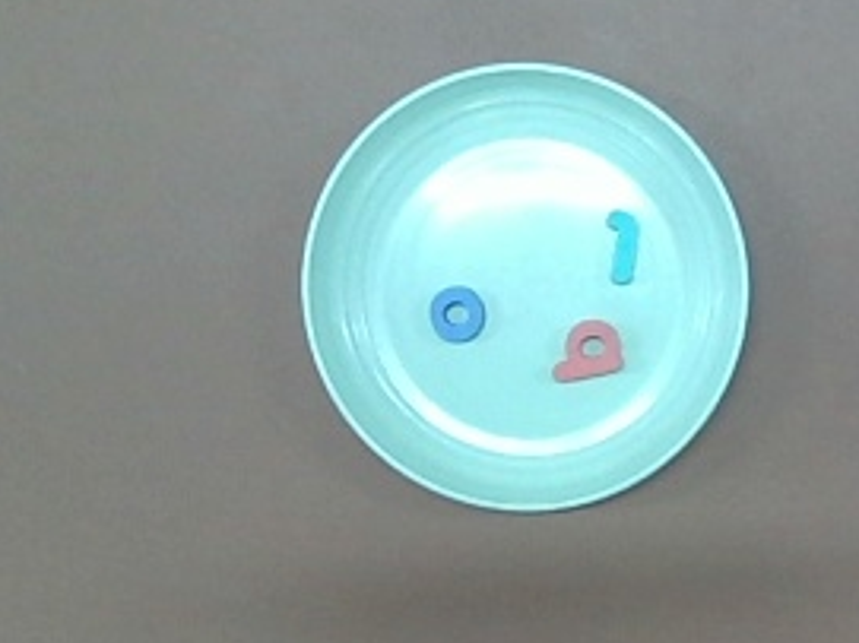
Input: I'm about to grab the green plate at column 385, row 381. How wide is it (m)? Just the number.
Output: 0.20
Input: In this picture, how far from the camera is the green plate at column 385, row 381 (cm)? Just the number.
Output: 56
